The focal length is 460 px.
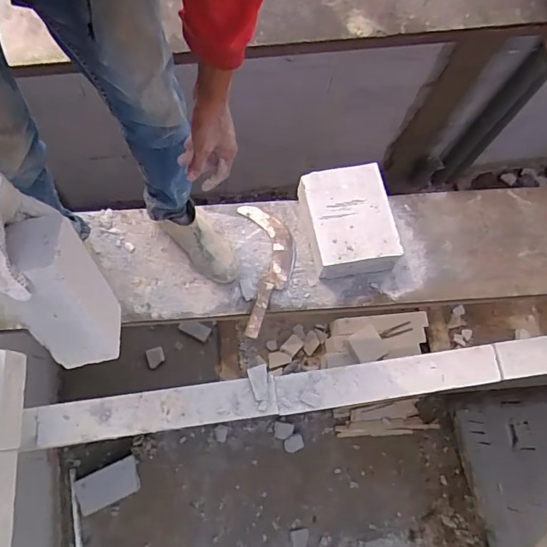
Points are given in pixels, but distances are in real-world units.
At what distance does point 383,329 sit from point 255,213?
5.521 feet

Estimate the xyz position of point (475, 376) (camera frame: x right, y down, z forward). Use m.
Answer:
(0.511, 0.261, 1.181)

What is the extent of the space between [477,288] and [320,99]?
1.546m

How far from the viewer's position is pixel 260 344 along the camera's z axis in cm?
282.3

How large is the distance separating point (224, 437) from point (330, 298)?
6.268 feet

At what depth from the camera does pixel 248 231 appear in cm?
118.3

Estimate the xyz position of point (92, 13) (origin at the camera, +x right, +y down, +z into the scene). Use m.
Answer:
(-0.211, -0.304, 0.537)

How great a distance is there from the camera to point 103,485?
7.995 feet

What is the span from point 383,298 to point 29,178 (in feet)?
2.660

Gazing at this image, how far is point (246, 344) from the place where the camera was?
2.850m

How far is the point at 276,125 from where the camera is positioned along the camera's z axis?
8.089ft

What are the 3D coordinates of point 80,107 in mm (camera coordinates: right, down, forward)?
(-865, -743, 2053)

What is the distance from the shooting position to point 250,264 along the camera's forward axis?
1.162 m

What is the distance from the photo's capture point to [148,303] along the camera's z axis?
3.666 ft

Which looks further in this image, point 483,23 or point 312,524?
point 312,524

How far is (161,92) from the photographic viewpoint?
0.675m

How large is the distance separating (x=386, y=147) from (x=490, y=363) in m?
1.746

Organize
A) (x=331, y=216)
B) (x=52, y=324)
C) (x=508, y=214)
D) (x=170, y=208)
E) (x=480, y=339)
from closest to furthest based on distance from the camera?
(x=52, y=324) < (x=170, y=208) < (x=331, y=216) < (x=508, y=214) < (x=480, y=339)

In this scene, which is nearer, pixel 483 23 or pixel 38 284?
pixel 38 284

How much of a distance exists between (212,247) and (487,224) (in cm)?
70.7

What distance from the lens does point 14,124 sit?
0.635 m

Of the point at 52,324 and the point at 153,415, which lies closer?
the point at 52,324

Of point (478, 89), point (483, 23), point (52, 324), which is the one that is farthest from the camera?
point (478, 89)
